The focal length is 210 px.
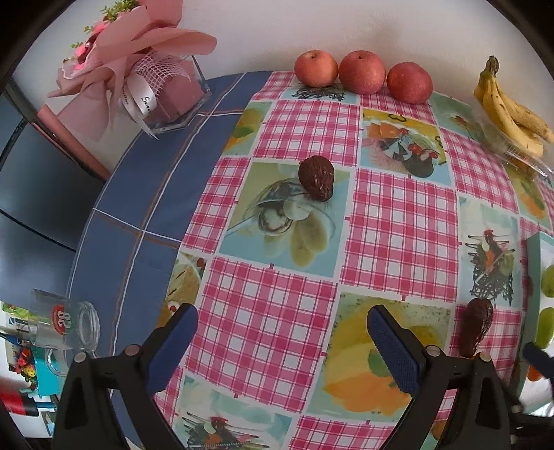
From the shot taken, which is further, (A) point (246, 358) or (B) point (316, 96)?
(B) point (316, 96)

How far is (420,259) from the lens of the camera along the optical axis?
162 mm

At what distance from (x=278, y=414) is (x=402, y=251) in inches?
7.13

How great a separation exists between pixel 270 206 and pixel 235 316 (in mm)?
110

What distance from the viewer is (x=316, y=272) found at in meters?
0.18

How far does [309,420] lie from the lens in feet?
0.44

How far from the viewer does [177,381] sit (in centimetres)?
16.4

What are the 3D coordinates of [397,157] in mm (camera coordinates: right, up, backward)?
(129, 95, -195)

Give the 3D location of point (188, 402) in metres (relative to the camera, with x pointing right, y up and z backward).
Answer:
(-0.092, -0.159, -0.154)

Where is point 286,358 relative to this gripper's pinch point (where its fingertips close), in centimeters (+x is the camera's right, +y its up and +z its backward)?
(0.5, -6.0, -2.7)

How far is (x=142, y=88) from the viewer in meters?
0.17

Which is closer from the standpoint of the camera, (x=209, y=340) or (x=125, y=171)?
(x=209, y=340)

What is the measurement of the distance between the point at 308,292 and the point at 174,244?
0.15 meters

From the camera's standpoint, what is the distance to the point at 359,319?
157mm

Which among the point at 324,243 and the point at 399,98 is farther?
the point at 399,98

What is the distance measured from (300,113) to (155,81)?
0.658 feet

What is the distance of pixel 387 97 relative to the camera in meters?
0.24

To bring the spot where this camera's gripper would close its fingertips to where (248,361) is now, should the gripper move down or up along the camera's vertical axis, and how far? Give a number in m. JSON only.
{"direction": "down", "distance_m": 0.067}

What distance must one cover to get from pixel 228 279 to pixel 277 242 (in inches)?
2.25

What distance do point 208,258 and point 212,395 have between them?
5.38 inches

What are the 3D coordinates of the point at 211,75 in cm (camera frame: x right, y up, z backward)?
(-15.8, 38.3, -35.3)

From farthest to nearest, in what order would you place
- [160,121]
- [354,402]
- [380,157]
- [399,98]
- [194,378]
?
[160,121]
[399,98]
[380,157]
[194,378]
[354,402]

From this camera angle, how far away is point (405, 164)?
7.54 inches

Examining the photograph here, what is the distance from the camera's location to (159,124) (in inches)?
11.95

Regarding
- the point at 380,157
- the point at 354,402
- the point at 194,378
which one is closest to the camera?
the point at 354,402

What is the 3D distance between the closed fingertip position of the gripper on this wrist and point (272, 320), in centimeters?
5.1

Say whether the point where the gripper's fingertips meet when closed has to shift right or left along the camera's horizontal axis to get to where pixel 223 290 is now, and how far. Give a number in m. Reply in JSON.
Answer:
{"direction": "left", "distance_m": 0.053}
